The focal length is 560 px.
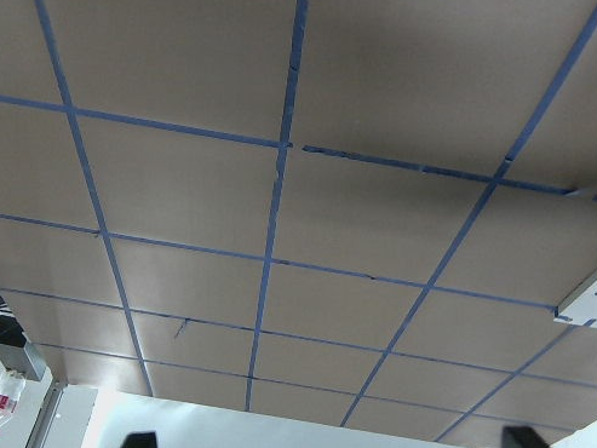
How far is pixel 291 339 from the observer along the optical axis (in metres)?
1.018

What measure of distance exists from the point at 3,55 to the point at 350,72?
0.346 m

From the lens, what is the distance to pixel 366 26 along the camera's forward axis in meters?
0.499

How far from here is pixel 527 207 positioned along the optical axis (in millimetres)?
663

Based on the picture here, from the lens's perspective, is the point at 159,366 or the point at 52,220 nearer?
the point at 52,220

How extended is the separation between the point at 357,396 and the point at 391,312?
378 mm

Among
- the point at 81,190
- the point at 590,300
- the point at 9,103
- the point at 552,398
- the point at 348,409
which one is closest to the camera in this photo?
the point at 9,103

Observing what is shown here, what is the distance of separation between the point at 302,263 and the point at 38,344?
681 mm

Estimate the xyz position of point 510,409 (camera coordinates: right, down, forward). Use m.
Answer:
(0.437, 0.384, 1.159)

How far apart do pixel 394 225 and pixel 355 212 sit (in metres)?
0.055

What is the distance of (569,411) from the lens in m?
1.131

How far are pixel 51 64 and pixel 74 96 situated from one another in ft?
0.136

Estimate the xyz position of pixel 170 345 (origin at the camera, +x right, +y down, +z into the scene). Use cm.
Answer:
(-25.3, 24.0, 109.8)

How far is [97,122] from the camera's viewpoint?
624 millimetres

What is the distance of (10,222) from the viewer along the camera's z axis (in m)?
0.800

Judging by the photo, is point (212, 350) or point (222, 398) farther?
point (222, 398)

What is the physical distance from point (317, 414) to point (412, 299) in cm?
58.5

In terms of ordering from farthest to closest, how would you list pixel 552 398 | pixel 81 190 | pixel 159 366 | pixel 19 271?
pixel 159 366, pixel 552 398, pixel 19 271, pixel 81 190

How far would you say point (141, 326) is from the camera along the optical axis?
1039mm

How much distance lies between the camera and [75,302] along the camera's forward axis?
98.7 centimetres

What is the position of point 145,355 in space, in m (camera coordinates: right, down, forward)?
(-0.316, 0.272, 1.150)

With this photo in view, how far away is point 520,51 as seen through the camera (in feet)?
1.649

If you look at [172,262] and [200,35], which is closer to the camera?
[200,35]
